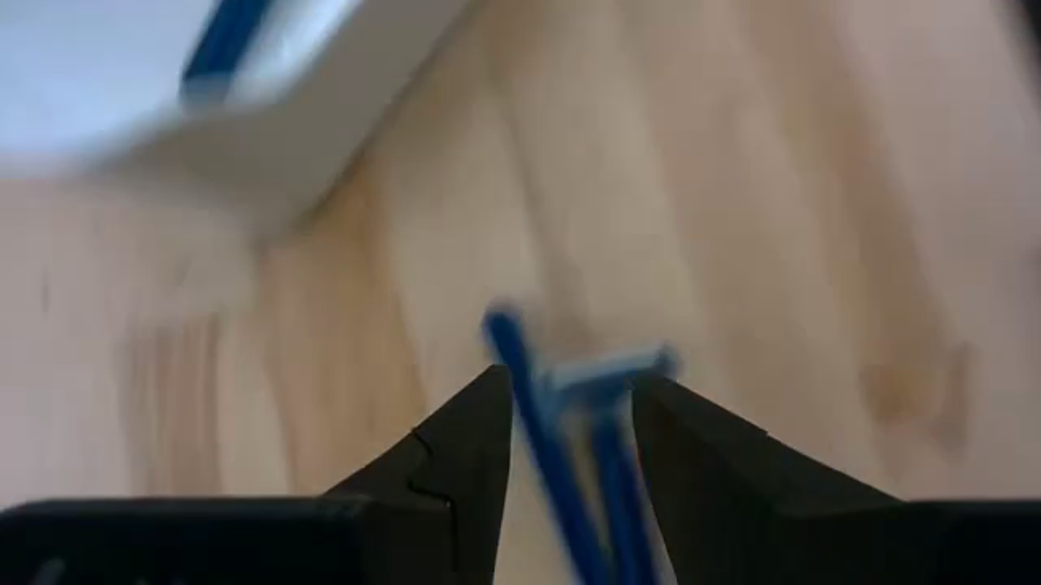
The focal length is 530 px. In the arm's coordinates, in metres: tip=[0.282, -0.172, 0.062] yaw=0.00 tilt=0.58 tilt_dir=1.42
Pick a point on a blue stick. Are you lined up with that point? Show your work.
Blue stick: pixel (545, 447)
Going straight down, the gripper lands at: (546, 396)
Gap right in the image ≈ 0.000 m
Gap up in the image ≈ -0.015 m
Image right, in the arm's axes = (cos(yaw), sin(yaw)) = (cos(0.00), sin(0.00)) = (1.000, 0.000)
Image up, in the arm's axes = (-sin(yaw), cos(yaw)) = (0.000, 1.000)
Move = gap right * image right + gap up * image up = 0.000 * (1.000, 0.000) + (-0.015) * (0.000, 1.000) = (0.000, -0.015) m
Target = tip + move = (0.282, -0.172) + (0.000, -0.015) = (0.282, -0.187) m
Distance to move = sqrt(0.000^2 + (-0.015)^2) = 0.015 m
Lined up (within 0.02 m)? 0.015 < 0.02, so yes
